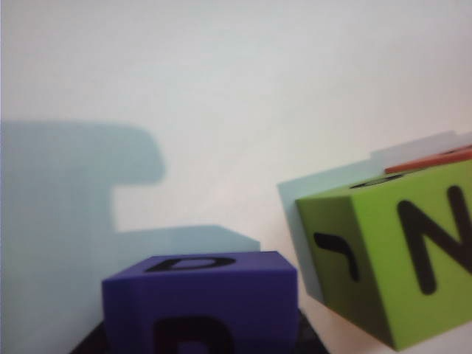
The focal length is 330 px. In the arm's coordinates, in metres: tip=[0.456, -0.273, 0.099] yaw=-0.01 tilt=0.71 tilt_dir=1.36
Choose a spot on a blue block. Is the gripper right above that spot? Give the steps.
Blue block: pixel (222, 302)
Where the gripper would land: (209, 311)
Error right in the picture ≈ 0.001 m
Error up in the picture ≈ 0.006 m
Picture right, in the arm's axes = (cos(yaw), sin(yaw)) = (cos(-0.01), sin(-0.01)) = (1.000, -0.010)
Picture up, in the arm's axes = (-sin(yaw), cos(yaw)) = (0.010, 1.000)
Move = error right * picture right + error up * picture up = 0.001 * (1.000, -0.010) + 0.006 * (0.010, 1.000) = (0.001, 0.006) m
Goal = tip + move = (0.456, -0.273) + (0.001, 0.006) = (0.457, -0.267) m
Length of the move = sqrt(0.001^2 + 0.006^2) = 0.006 m
Lined up (within 0.02 m)? 0.006 < 0.02, so yes
